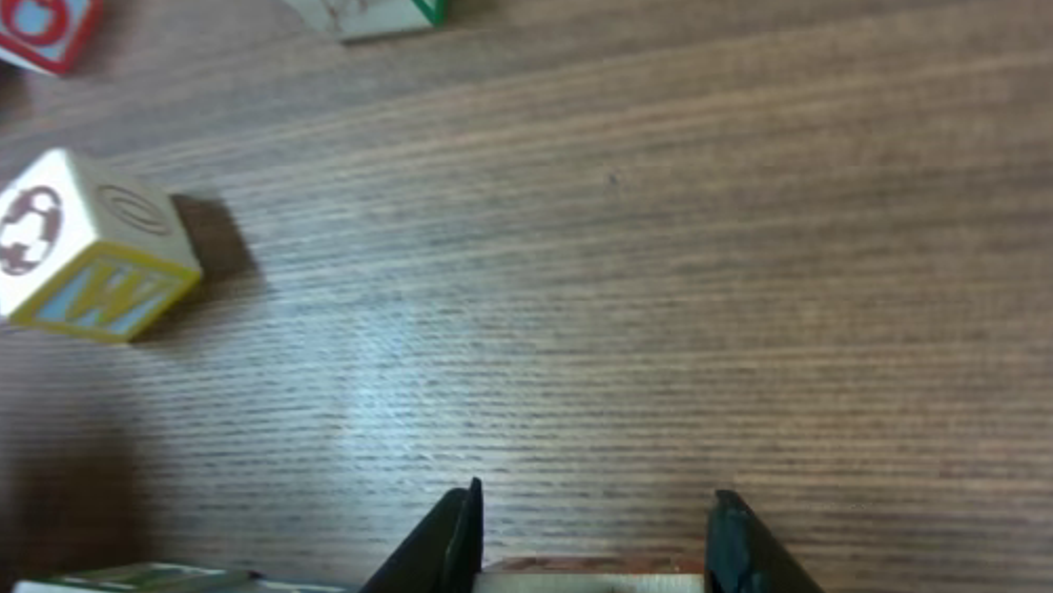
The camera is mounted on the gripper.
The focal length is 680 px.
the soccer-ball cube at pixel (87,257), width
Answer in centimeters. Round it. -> I'd say 4 centimeters.
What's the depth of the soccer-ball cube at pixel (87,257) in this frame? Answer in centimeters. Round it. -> The soccer-ball cube at pixel (87,257) sits about 15 centimeters away.
